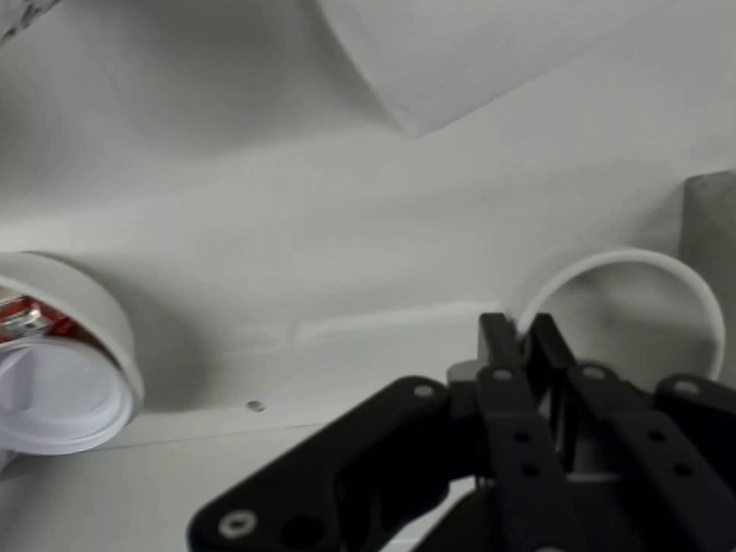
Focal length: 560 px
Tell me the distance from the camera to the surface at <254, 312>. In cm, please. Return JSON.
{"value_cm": 39.9}

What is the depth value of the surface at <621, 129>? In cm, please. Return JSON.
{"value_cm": 28.9}

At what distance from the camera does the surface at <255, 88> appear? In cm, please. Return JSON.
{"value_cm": 29.2}

